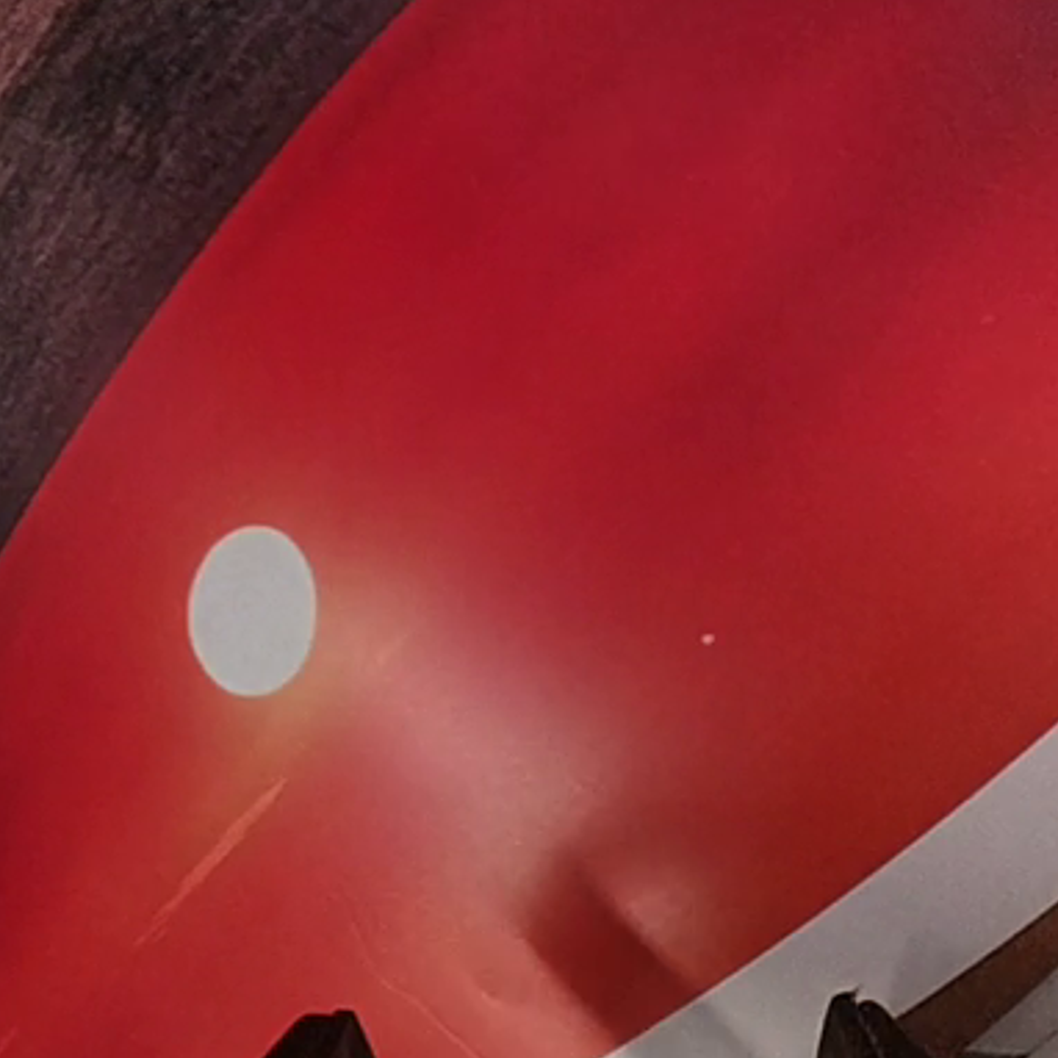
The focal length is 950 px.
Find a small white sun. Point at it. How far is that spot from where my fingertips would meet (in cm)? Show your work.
Where the fingertips would meet: pixel (588, 1056), depth ≈ 9.3 cm
Small white sun: pixel (253, 599), depth ≈ 13.3 cm
Forward = object depth − fingertip depth = 13.3 − 9.3 = 4.0 cm
Right of the fingertips ≈ -4.8 cm
Down from the fingertips ≈ -4.9 cm
Straight-line distance = √(forward² + right² + down²) = √(4.0² + (-4.8)² + (-4.9)²) = 7.9 cm
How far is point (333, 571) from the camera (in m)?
0.127
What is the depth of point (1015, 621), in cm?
9.6
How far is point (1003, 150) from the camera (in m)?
0.094
